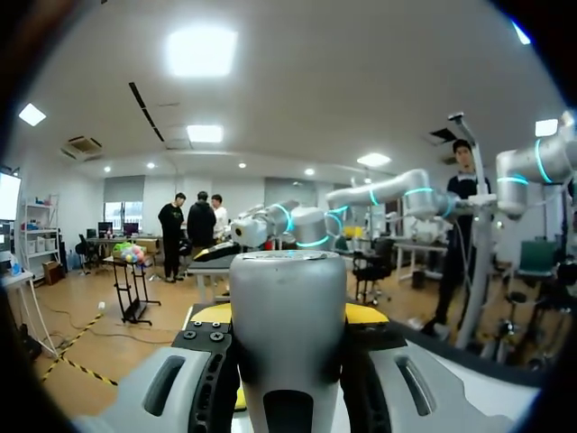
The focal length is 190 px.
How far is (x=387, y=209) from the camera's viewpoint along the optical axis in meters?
5.576

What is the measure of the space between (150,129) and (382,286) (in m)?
4.735

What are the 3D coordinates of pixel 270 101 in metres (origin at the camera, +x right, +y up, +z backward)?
(-0.281, 1.560, -2.087)

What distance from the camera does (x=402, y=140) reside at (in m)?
2.901

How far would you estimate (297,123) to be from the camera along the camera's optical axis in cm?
268.6

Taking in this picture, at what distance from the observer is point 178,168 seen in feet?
13.030

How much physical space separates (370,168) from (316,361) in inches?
207.60

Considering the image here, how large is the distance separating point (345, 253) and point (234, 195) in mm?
3300

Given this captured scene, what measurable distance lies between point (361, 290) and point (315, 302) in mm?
3018

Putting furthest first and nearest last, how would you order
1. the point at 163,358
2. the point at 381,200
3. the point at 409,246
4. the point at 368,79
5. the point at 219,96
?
the point at 409,246 > the point at 219,96 > the point at 368,79 > the point at 381,200 > the point at 163,358

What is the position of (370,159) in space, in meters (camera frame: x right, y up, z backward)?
(1.784, 1.475, -3.994)

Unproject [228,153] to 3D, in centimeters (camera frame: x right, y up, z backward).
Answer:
(-133.8, 144.1, -364.1)

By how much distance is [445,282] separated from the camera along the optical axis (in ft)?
4.316

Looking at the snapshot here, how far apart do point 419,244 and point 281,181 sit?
3546 mm

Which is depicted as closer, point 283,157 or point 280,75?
point 280,75

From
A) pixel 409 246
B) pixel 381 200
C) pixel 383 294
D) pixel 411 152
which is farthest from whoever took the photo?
pixel 411 152

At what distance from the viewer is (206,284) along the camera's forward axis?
291.9 cm

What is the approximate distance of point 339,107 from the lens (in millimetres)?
2206

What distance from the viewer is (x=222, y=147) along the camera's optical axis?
3419 millimetres

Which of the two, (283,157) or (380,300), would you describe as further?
(283,157)

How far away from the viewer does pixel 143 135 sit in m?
2.288

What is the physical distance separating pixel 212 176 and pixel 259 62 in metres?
3.553

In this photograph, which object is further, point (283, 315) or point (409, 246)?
point (409, 246)
